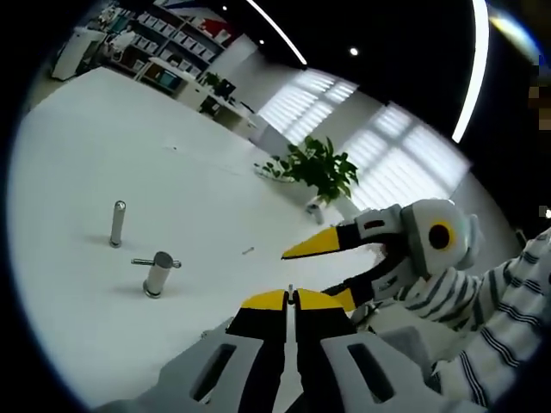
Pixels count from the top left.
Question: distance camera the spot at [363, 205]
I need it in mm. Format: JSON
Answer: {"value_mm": 2315}

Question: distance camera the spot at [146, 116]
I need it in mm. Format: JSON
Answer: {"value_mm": 383}

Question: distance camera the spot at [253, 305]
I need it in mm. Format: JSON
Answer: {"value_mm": 86}

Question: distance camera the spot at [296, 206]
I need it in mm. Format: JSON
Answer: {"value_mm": 860}

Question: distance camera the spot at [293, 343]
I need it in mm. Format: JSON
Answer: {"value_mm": 233}

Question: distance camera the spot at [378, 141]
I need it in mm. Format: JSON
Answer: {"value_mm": 2328}

